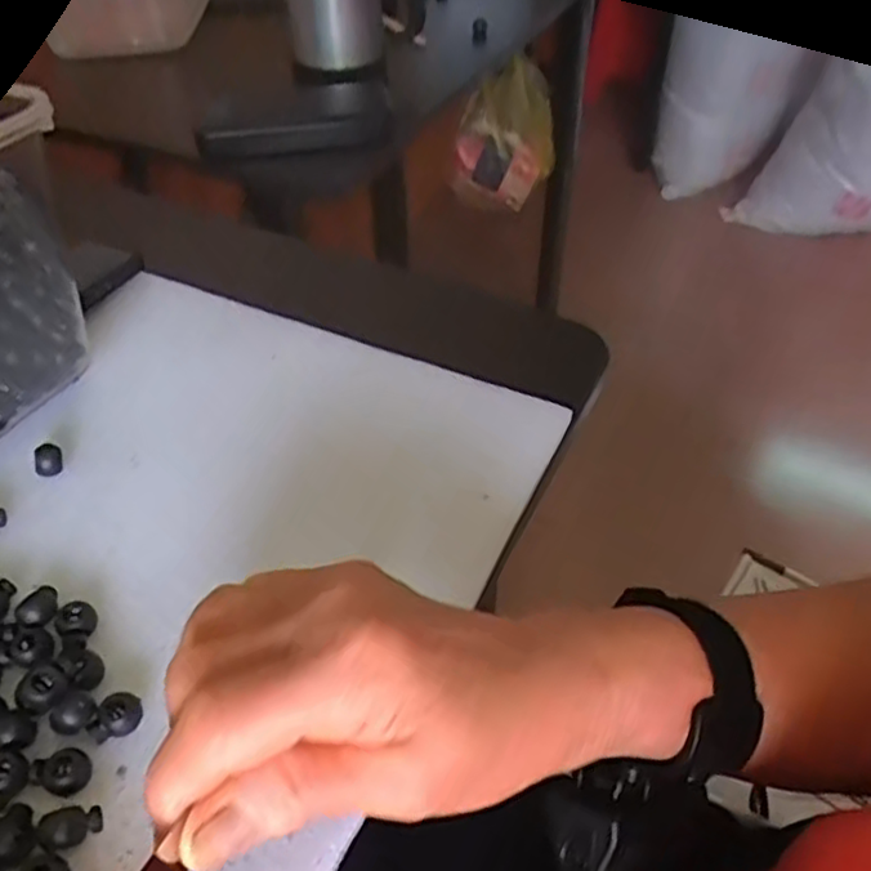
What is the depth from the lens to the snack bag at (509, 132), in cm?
120.2
